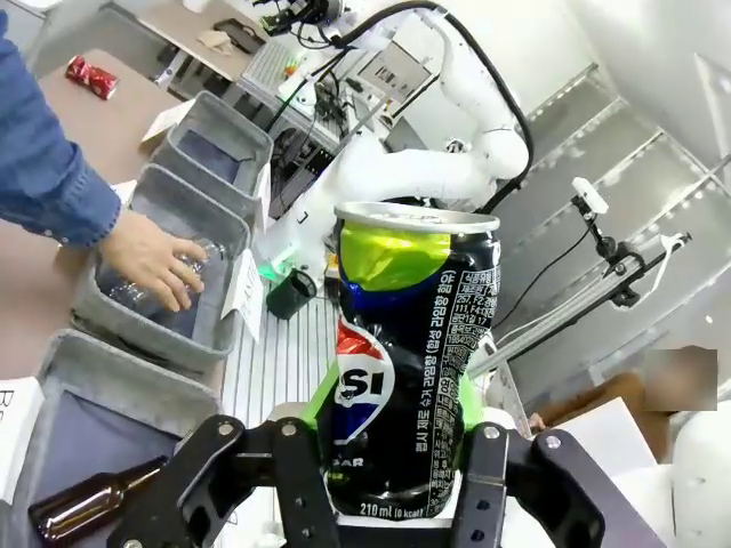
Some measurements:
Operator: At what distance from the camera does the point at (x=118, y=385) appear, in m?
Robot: 0.439 m.
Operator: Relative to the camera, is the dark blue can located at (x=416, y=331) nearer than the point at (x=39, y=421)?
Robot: Yes
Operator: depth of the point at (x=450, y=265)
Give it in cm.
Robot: It's about 10.2 cm away.
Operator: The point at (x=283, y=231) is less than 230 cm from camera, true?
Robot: Yes
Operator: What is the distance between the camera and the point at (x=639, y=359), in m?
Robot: Estimated at 1.983 m.
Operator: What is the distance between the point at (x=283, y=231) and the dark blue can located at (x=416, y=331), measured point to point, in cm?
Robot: Somewhere around 95.3 cm.
